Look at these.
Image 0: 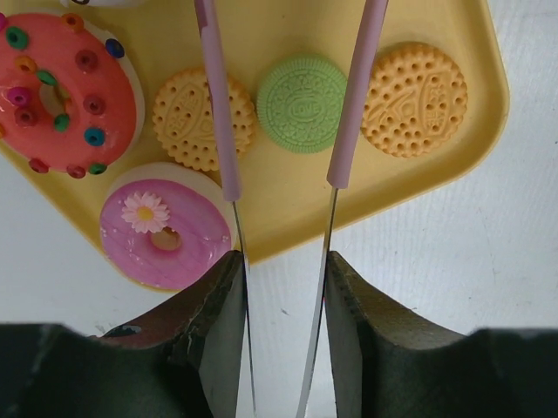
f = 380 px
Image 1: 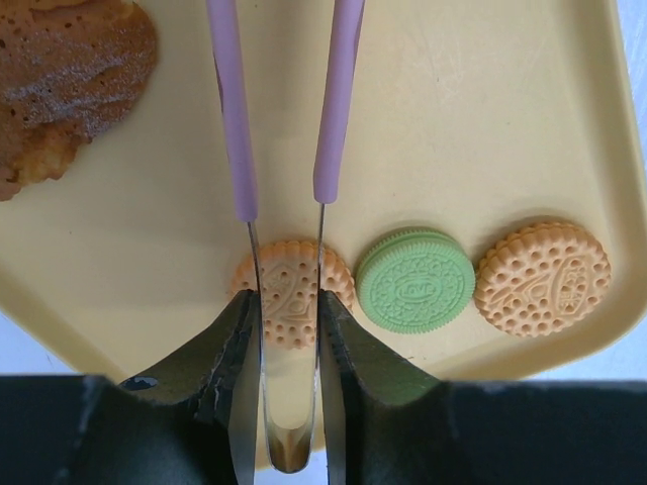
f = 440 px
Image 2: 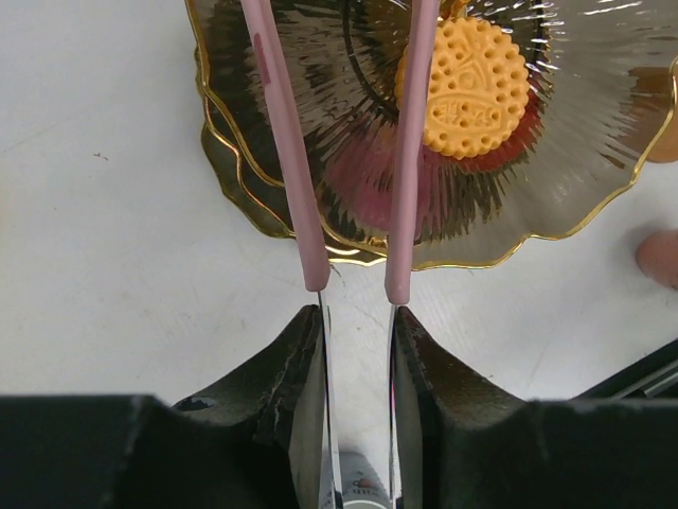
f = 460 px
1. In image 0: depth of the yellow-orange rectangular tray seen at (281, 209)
~21.0 centimeters
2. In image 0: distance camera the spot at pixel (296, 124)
~17.5 centimeters
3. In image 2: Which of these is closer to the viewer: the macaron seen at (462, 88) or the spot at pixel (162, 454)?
the spot at pixel (162, 454)
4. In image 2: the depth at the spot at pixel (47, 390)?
~40.6 centimeters
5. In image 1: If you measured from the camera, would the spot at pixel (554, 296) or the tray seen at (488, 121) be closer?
the tray seen at (488, 121)
